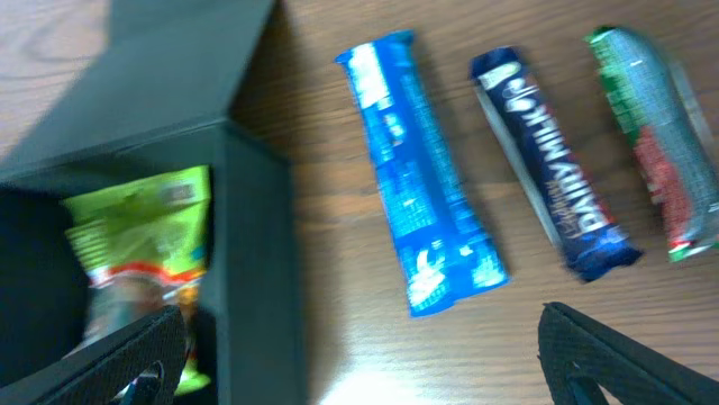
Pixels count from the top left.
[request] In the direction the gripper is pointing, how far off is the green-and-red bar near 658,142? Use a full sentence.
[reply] Projected onto the approach axis, the distance from the fingertips to the green-and-red bar near 658,142 comes to 11.1cm.
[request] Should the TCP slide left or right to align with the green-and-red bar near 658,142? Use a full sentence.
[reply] Relative to the end effector, the green-and-red bar near 658,142 falls on the right.
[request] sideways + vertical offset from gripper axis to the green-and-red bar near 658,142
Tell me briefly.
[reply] Shift 15.5cm to the right and 2.1cm up.
